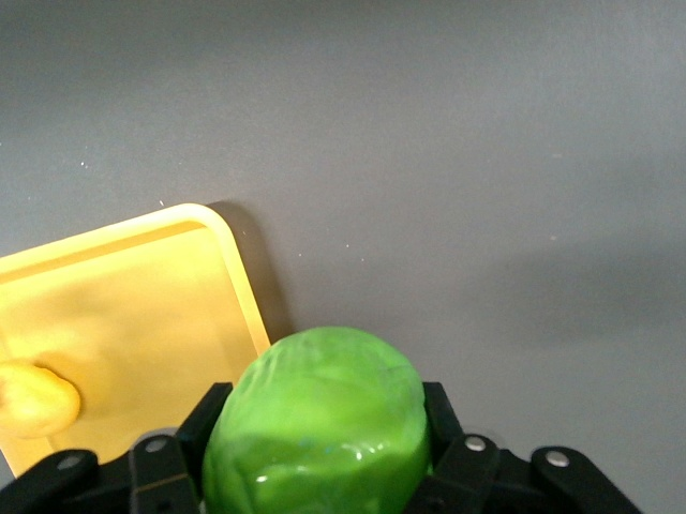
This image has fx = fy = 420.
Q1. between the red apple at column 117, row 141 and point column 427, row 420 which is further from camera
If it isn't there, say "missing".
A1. missing

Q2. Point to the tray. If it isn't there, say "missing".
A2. column 128, row 312

